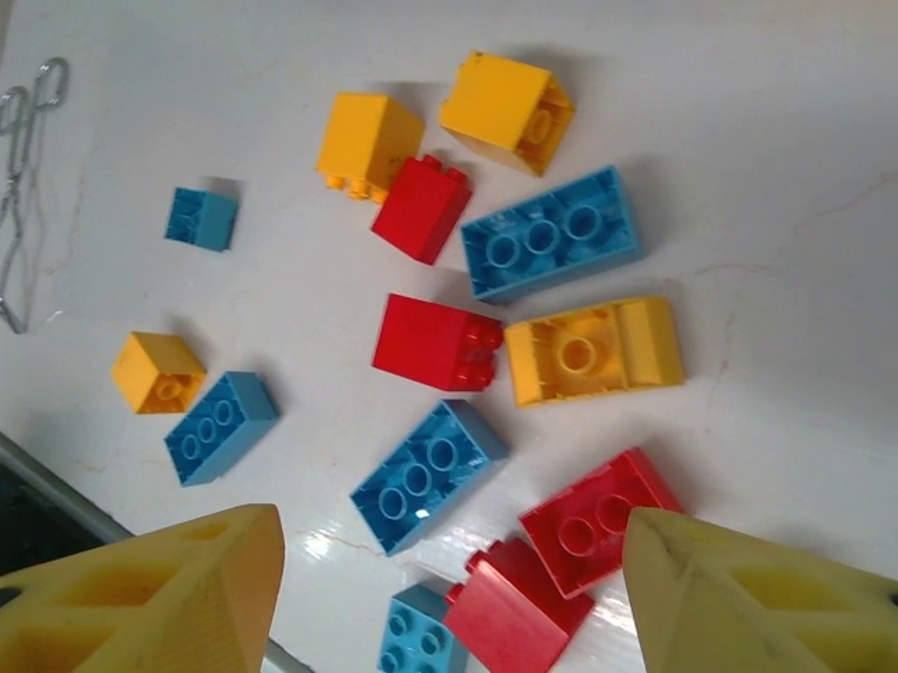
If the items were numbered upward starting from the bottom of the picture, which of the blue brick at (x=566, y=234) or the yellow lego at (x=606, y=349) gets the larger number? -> The blue brick
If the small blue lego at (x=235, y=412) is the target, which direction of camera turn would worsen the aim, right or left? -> Right
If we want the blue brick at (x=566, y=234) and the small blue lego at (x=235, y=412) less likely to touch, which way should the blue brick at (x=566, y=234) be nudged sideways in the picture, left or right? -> Right
